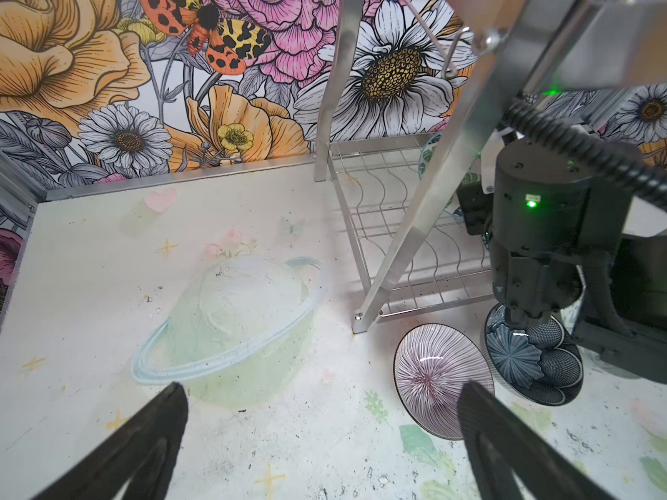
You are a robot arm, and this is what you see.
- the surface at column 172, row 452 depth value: 8 centimeters
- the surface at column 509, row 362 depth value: 38 centimeters
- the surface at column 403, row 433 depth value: 34 centimeters
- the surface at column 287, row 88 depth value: 45 centimeters
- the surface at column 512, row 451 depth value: 8 centimeters
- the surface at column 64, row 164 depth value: 45 centimeters
